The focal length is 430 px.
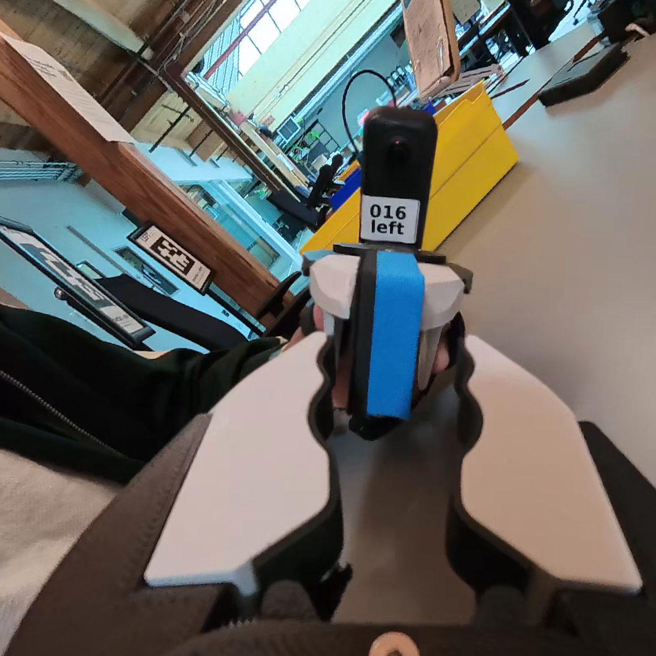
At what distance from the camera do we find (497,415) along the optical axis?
8.9cm

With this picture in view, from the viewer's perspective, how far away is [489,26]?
144.71 inches

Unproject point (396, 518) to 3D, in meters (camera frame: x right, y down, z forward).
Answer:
(0.041, 0.111, 0.237)

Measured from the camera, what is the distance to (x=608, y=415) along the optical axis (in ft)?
0.57

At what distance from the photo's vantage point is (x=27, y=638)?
0.06m

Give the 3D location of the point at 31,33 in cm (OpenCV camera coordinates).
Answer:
(-252.3, -255.4, 453.7)

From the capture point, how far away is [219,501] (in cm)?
7.6

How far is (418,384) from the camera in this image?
0.689 feet

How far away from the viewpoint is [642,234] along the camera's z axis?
0.805ft

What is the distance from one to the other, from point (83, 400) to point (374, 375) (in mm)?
318

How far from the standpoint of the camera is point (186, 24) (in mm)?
5582

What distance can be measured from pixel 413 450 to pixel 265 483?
8.33 inches

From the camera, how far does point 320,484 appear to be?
0.08 meters

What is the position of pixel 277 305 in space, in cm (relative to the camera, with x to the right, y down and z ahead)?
(-16.4, -7.1, 163.4)

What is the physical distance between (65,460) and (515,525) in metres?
0.33
